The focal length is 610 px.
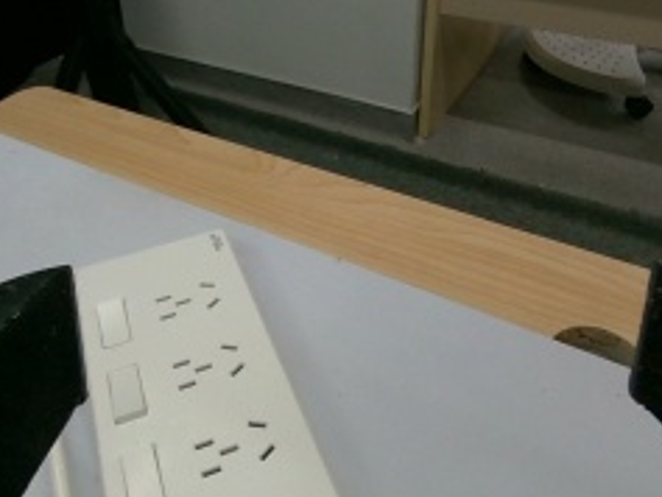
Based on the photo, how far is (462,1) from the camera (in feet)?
4.385

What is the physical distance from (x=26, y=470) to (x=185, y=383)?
0.198 m

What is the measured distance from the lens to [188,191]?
0.450 m

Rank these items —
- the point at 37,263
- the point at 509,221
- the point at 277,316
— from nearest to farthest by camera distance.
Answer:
the point at 277,316
the point at 37,263
the point at 509,221

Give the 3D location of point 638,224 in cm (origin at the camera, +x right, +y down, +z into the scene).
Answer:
(64.8, -5.0, 131.0)

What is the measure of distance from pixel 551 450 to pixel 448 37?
136.4cm

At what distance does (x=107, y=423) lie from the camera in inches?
10.08

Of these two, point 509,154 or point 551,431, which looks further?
point 509,154

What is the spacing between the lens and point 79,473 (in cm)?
26.4

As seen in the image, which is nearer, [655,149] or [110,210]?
[110,210]

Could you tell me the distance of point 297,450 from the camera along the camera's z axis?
0.802ft

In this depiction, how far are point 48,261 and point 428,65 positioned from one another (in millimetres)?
1235

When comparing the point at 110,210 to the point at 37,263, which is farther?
the point at 110,210

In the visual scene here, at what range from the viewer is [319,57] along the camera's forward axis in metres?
1.567

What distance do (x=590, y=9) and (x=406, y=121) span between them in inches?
19.14

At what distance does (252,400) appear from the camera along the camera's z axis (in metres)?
0.262

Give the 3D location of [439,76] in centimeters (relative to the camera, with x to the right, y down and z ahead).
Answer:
(26.8, -42.7, 151.9)

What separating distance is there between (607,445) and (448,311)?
0.098 meters

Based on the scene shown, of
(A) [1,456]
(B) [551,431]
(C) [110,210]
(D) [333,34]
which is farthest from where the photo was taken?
(D) [333,34]

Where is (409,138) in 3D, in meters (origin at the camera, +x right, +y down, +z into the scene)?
(0.200, -0.286, 1.582)

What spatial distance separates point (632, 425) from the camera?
0.277 m

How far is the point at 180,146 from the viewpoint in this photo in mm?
494

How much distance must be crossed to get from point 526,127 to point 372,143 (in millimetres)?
406
